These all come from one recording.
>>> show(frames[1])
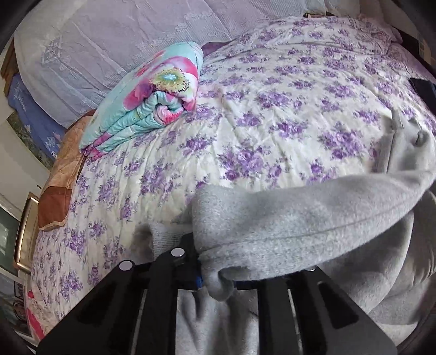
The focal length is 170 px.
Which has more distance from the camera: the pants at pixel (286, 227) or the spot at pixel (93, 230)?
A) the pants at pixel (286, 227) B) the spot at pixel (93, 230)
B
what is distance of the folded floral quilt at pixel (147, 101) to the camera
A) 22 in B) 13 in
B
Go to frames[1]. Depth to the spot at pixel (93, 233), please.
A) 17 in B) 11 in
B
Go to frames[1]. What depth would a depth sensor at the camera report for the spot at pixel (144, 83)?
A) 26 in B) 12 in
B
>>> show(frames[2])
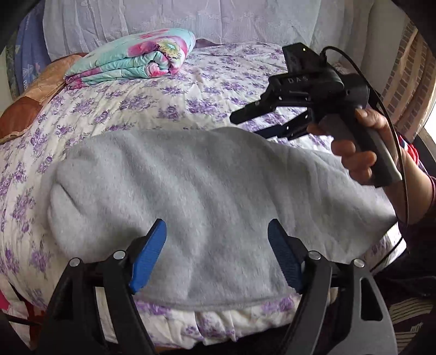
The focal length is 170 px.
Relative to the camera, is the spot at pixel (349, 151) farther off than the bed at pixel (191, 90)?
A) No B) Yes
A
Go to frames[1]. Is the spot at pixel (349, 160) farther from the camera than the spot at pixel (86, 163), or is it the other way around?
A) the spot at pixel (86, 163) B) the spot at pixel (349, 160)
A
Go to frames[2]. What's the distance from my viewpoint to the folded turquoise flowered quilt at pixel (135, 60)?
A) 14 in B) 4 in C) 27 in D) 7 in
A
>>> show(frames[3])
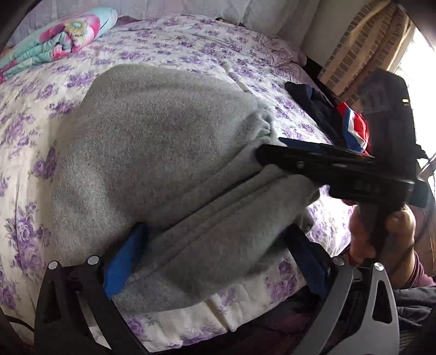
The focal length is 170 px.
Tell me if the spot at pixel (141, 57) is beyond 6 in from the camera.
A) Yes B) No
A
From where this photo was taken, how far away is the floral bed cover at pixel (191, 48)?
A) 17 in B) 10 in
A
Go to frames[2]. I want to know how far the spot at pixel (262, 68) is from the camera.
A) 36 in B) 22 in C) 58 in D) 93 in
B
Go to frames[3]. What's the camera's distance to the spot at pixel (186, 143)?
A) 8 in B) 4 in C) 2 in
B
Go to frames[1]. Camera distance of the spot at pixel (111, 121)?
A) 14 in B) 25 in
A
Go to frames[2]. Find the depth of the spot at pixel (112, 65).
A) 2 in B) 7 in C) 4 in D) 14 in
D
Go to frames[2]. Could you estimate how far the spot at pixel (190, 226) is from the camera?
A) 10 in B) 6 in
B
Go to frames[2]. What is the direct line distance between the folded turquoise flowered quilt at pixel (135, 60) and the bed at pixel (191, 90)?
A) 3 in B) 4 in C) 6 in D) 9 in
D
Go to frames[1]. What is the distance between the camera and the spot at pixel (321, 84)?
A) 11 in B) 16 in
A
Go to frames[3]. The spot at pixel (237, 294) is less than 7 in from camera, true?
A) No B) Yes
B
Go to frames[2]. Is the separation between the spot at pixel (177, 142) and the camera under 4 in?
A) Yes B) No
B
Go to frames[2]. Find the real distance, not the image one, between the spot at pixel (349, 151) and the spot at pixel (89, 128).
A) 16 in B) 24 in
A
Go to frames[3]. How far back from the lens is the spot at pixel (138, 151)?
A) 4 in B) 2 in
A
